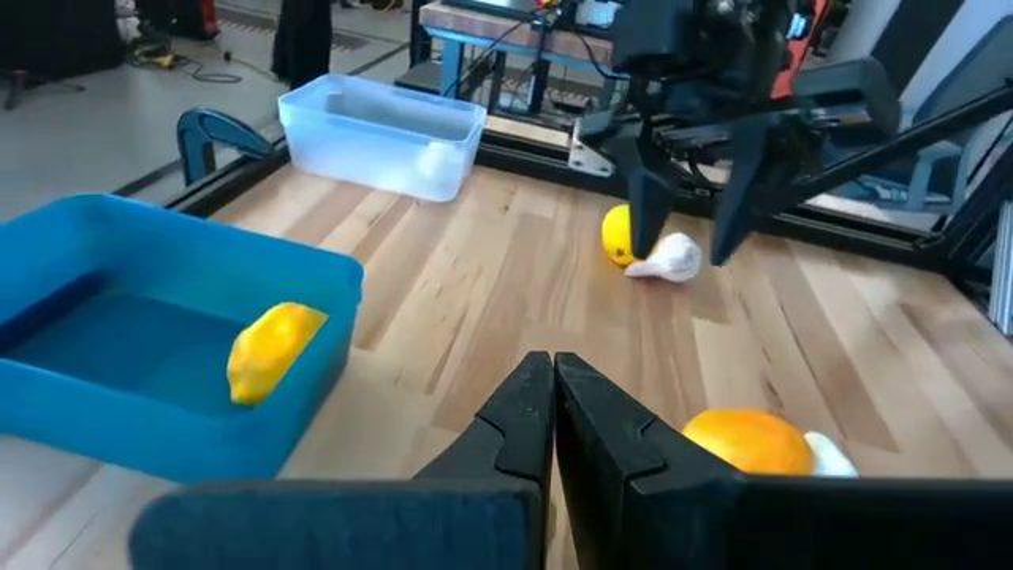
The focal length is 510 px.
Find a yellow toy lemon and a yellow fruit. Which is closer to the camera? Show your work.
Yellow toy lemon: pixel (269, 345), depth: about 26.1 cm
Yellow fruit: pixel (618, 243), depth: about 45.8 cm
Comparison: 26.1 < 45.8
Closer to the camera: yellow toy lemon
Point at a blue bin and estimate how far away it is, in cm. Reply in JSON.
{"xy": [138, 284], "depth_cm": 32.8}
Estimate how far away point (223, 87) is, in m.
3.036
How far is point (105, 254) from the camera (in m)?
0.317
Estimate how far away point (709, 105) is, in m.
0.297
